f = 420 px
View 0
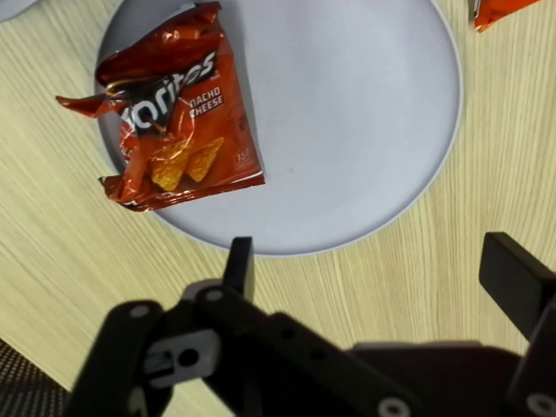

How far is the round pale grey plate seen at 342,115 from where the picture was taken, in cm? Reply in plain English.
The distance from the camera to the round pale grey plate seen at 342,115 is 31.9 cm.

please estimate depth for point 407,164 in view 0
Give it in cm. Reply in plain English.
Point 407,164 in view 0 sits 34.4 cm from the camera.

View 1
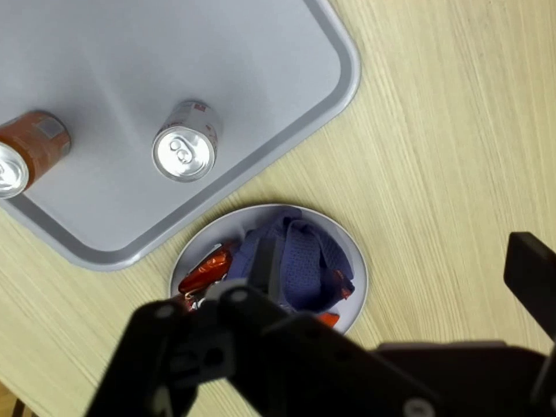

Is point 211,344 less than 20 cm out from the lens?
Yes

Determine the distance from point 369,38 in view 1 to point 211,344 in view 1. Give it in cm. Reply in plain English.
Between point 369,38 in view 1 and point 211,344 in view 1, the distance is 43.0 cm.

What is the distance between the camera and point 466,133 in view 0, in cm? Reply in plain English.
From where the picture was taken, point 466,133 in view 0 is about 33.5 cm away.

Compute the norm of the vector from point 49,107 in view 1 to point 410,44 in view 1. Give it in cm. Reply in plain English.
The real-world distance between point 49,107 in view 1 and point 410,44 in view 1 is approximately 39.4 cm.

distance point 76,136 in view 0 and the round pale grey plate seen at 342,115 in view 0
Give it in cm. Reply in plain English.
The distance from point 76,136 in view 0 to the round pale grey plate seen at 342,115 in view 0 is 20.5 cm.

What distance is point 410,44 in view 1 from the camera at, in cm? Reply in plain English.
The distance between the camera and point 410,44 in view 1 comes out to 46.2 cm.

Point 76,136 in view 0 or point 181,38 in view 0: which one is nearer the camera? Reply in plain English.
Between point 76,136 in view 0 and point 181,38 in view 0, the one closer to the camera is point 181,38 in view 0.

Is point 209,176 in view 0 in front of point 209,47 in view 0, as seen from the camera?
No

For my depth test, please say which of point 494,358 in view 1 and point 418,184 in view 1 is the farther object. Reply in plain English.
Seen from the camera, of point 494,358 in view 1 and point 418,184 in view 1 the further one is point 418,184 in view 1.

